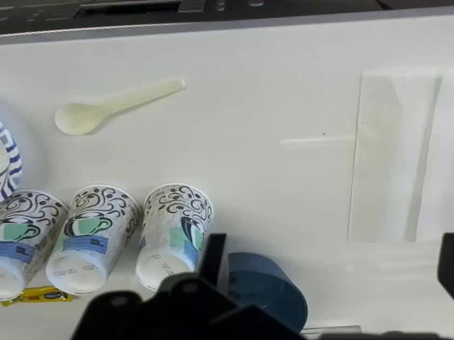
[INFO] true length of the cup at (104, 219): 13 cm
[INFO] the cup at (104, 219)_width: 7 cm
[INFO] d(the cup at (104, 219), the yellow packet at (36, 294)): 24 cm
